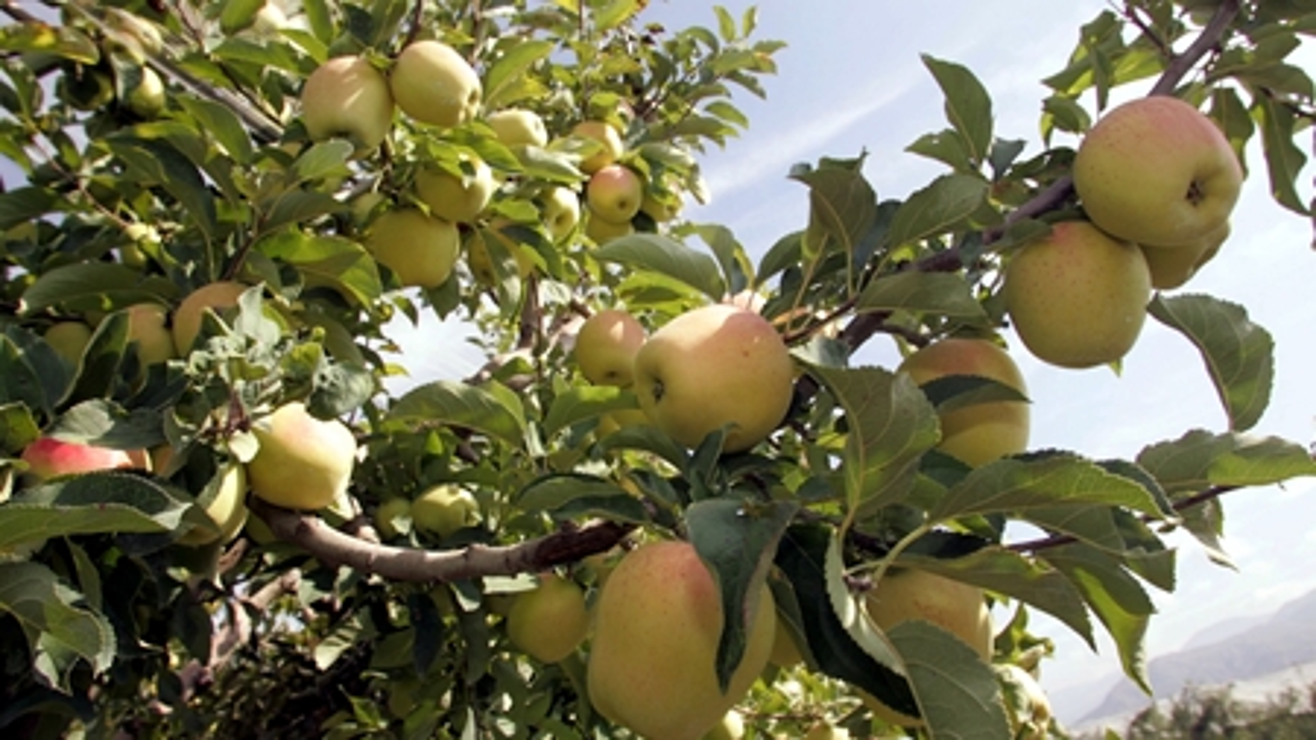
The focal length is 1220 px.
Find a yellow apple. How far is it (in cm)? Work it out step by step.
Pixel: (1156, 174)
Opposite edges: (1074, 159), (1241, 185)
Size in pixels = √((1241 - 1074)² + (185 - 159)²) = 169 px
Actual size ≈ 8.1 cm
Distance = focal length × actual size / size in pixels = 1220 × 8.1 / 169 = 58.5 cm
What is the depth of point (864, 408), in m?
0.485
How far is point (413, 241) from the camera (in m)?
0.848
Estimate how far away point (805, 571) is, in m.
0.525
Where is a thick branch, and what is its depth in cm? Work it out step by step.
Pixel: (437, 560)
Opposite edges: (252, 510), (621, 539)
Size in pixels = √((621 - 252)² + (539 - 510)²) = 370 px
Actual size ≈ 18.7 cm
Distance = focal length × actual size / size in pixels = 1220 × 18.7 / 370 = 61.7 cm
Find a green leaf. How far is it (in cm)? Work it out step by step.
Pixel: (1042, 489)
Opposite edges: (934, 507), (1141, 486)
Size in pixels = √((1141 - 934)² + (507 - 486)²) = 208 px
Actual size ≈ 8.0 cm
Distance = focal length × actual size / size in pixels = 1220 × 8.0 / 208 = 46.9 cm
